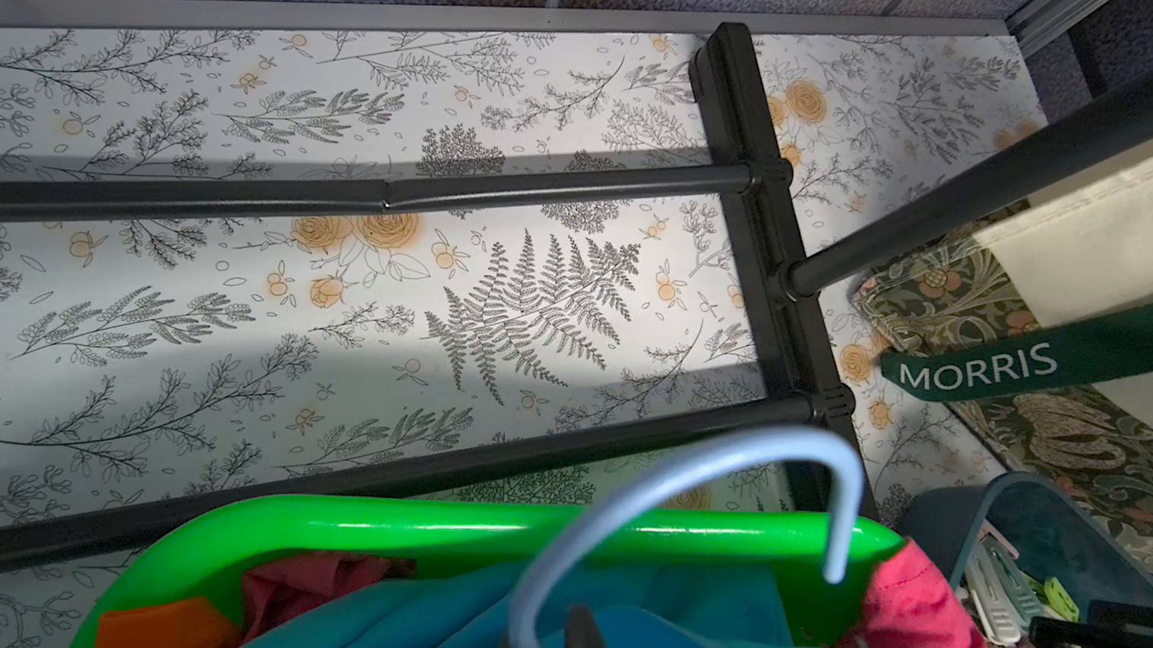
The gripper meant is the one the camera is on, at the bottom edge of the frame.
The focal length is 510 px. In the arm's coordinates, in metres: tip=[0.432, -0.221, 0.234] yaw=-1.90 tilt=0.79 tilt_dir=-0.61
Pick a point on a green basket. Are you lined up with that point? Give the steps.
Green basket: pixel (456, 539)
Going straight down, the gripper lands at: (462, 557)
Offset right in the image: about -0.004 m
Offset up in the image: about 0.007 m
Image right, in the arm's axes = (cos(yaw), sin(yaw)) = (cos(-1.90), sin(-1.90)) = (-0.323, -0.946)
Image up, in the arm's axes = (-sin(yaw), cos(yaw)) = (0.946, -0.323)
Move = offset right * image right + offset up * image up = -0.004 * (-0.323, -0.946) + 0.007 * (0.946, -0.323) = (0.008, 0.002) m
New position = tip + move = (0.432, -0.221) + (0.008, 0.002) = (0.440, -0.219) m
Length of the move = sqrt(0.008^2 + 0.002^2) = 0.008 m
Lined up (within 0.02 m)? 0.008 < 0.02, so yes
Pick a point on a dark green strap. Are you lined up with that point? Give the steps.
Dark green strap: pixel (1145, 344)
Going straight down, the gripper lands at: (462, 557)
Offset right in the image: about 0.362 m
Offset up in the image: about 0.095 m
Image right, in the arm's axes = (cos(yaw), sin(yaw)) = (cos(-1.90), sin(-1.90)) = (-0.323, -0.946)
Image up, in the arm's axes = (-sin(yaw), cos(yaw)) = (0.946, -0.323)
Move = offset right * image right + offset up * image up = 0.362 * (-0.323, -0.946) + 0.095 * (0.946, -0.323) = (-0.027, -0.373) m
New position = tip + move = (0.432, -0.221) + (-0.027, -0.373) = (0.405, -0.594) m
Length of the move = sqrt((-0.027)^2 + (-0.373)^2) = 0.374 m
Lined up (within 0.02 m)? 0.374 >= 0.02, so no
